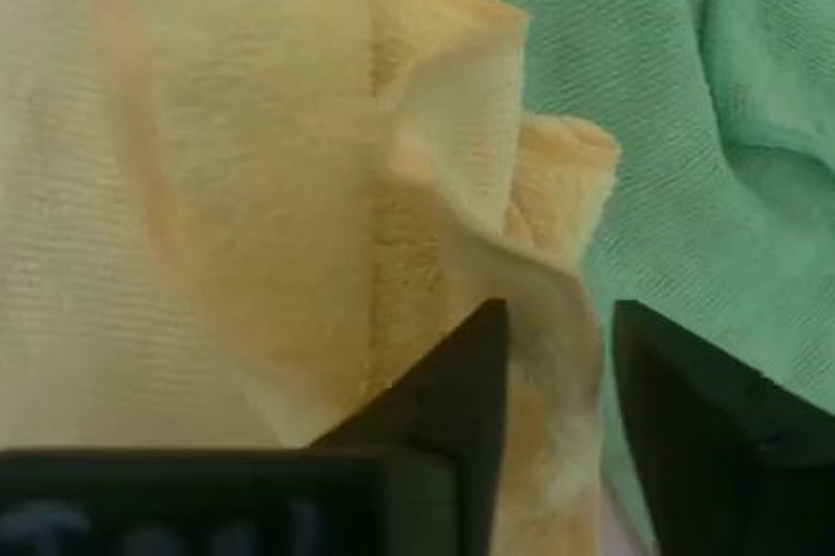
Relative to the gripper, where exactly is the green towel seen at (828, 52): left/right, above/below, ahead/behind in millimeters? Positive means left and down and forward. -84, -37, 89
